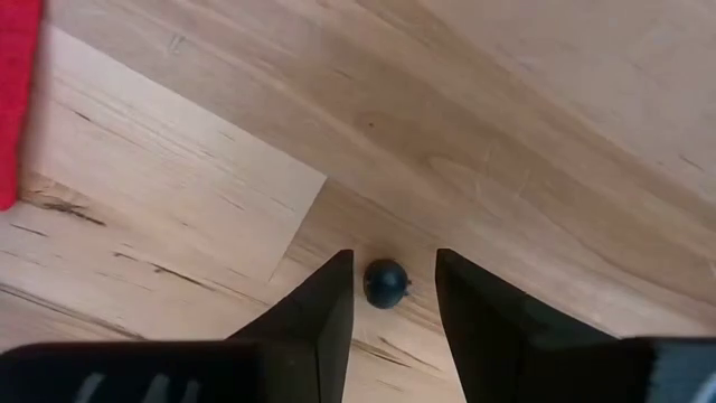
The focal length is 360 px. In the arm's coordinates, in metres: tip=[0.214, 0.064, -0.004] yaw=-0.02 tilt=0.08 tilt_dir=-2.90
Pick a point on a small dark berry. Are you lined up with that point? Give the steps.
Small dark berry: at (386, 284)
Spot straight below the gripper: (399, 246)
Error right in the picture ≈ -0.004 m
Error up in the picture ≈ -0.010 m
Picture right, in the arm's axes = (cos(yaw), sin(yaw)) = (cos(-0.02), sin(-0.02)) = (1.000, -0.020)
Picture up, in the arm's axes = (-sin(yaw), cos(yaw)) = (0.020, 1.000)
Move = error right · picture right + error up · picture up = -0.004 · (1.000, -0.020) + (-0.010) · (0.020, 1.000) = (-0.004, -0.010) m
Target = tip + move = (0.214, 0.064) + (-0.004, -0.010) = (0.210, 0.054) m
Distance to move = √((-0.004)² + (-0.010)²) = 0.011 m
Lined up (within 0.02 m)? 0.011 < 0.02, so yes
